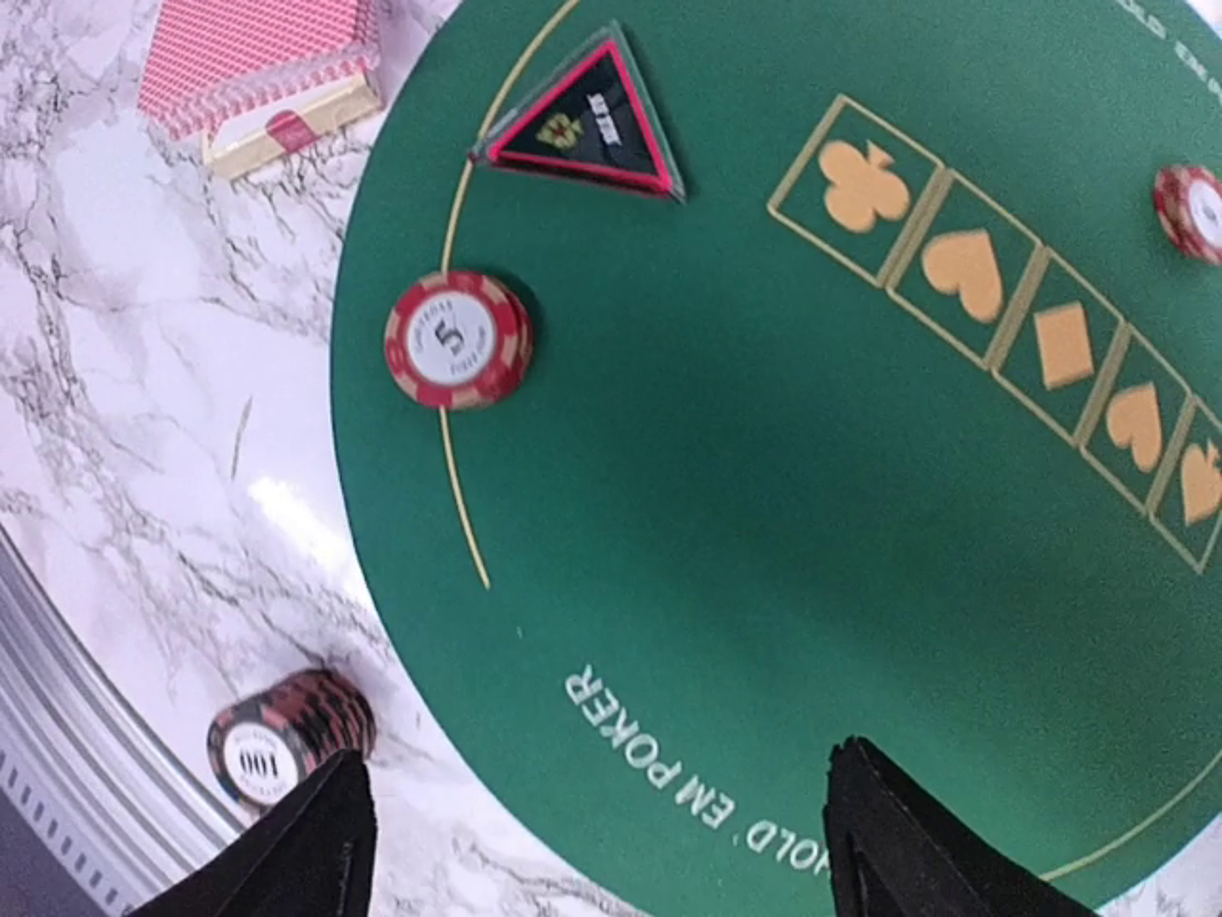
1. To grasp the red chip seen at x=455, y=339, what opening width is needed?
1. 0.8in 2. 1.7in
2
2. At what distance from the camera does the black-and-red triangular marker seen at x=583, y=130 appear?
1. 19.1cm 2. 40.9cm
1
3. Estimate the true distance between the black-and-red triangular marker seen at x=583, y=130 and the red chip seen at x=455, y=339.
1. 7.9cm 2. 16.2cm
1
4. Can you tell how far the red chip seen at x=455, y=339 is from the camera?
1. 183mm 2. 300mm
1
